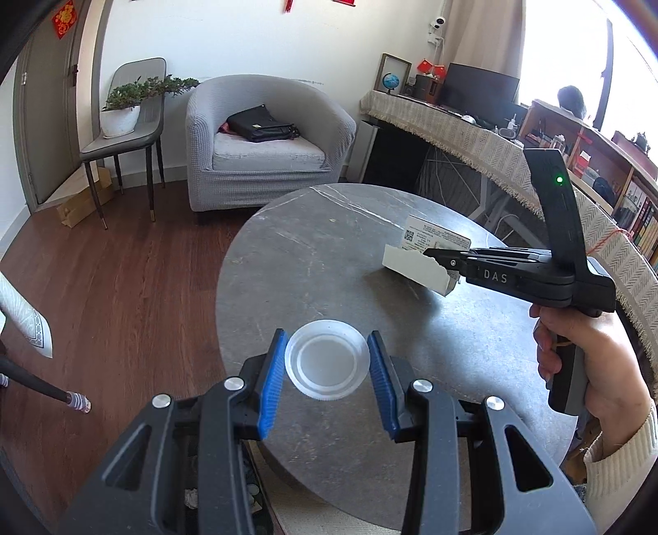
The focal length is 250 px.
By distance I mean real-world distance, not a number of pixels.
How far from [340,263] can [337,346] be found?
0.459 ft

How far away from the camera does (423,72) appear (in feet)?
4.198

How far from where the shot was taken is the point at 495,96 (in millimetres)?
926

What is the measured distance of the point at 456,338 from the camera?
8.11 inches

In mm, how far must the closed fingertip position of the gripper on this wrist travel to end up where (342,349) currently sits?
17

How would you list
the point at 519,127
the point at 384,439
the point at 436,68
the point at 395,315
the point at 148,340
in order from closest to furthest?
1. the point at 384,439
2. the point at 395,315
3. the point at 148,340
4. the point at 519,127
5. the point at 436,68

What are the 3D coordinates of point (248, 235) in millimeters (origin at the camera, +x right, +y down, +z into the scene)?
(-81, -39, 251)

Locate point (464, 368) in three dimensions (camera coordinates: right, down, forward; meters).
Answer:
(0.117, 0.082, 0.182)

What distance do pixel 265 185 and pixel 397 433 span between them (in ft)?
3.452

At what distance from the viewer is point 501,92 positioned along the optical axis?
88.3 centimetres

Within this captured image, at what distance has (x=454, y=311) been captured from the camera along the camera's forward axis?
0.760 feet

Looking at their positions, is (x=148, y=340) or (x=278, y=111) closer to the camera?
(x=148, y=340)

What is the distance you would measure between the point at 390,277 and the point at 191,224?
1097 mm

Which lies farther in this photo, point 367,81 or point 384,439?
point 367,81

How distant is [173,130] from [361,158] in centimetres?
119.1

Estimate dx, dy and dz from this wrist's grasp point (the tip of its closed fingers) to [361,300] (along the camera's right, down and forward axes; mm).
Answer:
(30, -11, 88)

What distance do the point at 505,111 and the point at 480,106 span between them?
222mm

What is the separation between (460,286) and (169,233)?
114.5cm

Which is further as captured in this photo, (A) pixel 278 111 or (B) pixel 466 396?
(A) pixel 278 111

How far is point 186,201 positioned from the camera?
1.188m

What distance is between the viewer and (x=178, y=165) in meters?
1.270

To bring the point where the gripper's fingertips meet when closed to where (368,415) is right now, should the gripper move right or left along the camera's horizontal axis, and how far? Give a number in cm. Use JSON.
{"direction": "right", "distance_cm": 2.7}

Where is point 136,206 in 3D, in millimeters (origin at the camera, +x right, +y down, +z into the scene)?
(-1057, -366, 1078)

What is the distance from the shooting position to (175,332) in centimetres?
66.9

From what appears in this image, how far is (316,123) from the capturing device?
1027 millimetres

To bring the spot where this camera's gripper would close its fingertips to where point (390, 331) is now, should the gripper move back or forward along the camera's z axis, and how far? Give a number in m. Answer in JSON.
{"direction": "forward", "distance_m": 0.069}

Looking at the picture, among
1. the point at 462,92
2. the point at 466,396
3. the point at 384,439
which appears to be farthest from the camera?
the point at 462,92
